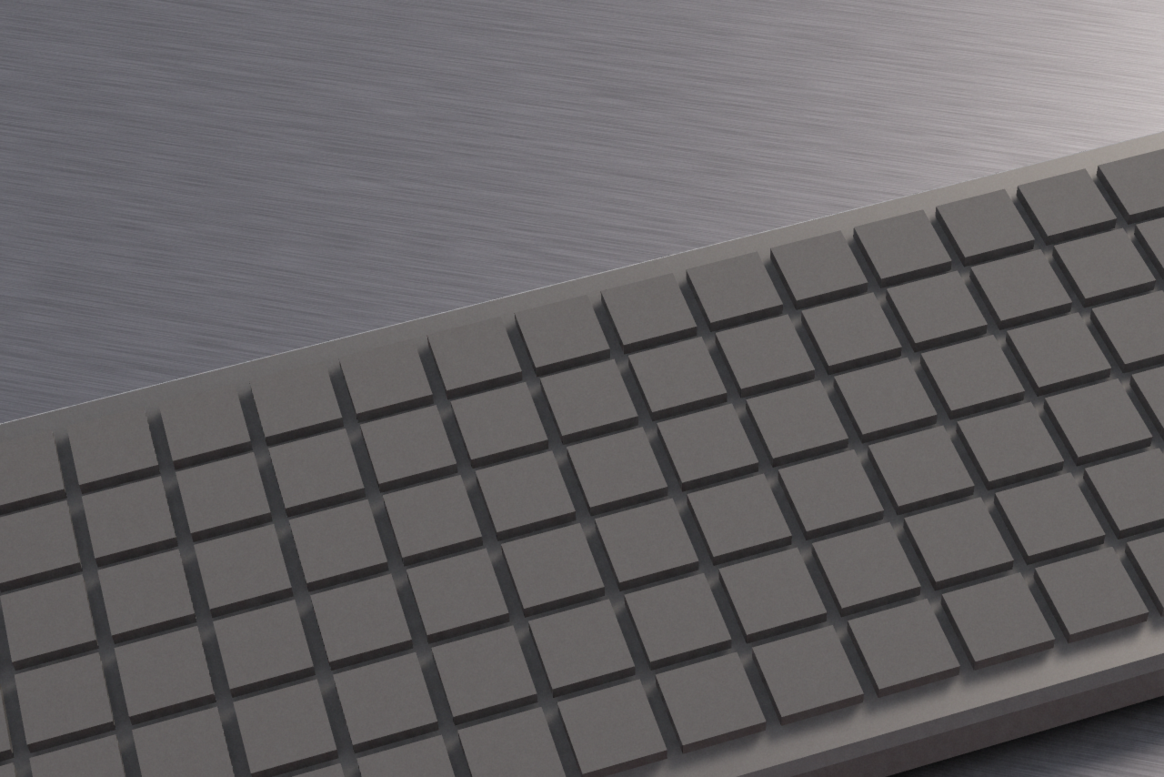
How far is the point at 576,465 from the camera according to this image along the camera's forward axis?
47.7cm

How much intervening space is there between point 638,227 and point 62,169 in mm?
136

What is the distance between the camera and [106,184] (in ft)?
1.829

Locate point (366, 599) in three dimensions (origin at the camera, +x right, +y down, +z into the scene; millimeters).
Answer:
(-41, 40, 458)

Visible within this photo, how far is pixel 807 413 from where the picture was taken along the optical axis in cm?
48.3

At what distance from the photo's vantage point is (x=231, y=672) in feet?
1.472

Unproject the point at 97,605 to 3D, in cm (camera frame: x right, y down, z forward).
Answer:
(-9.3, 4.2, 46.3)

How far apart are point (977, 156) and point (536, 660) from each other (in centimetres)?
17.6

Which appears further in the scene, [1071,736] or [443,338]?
[443,338]

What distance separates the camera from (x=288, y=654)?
17.74 inches

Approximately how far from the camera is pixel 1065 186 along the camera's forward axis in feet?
1.711

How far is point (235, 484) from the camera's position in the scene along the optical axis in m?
0.477

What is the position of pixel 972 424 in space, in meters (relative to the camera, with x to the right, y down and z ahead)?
(0.078, 0.007, 0.480)

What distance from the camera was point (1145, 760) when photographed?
449mm

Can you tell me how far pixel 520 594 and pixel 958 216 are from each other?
0.134 metres

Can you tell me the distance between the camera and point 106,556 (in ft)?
1.534

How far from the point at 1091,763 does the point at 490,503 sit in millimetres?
125

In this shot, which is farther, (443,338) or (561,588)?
(443,338)

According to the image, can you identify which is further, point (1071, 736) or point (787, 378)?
point (787, 378)

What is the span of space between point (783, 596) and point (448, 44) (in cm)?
19.2

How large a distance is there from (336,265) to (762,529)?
0.420 ft
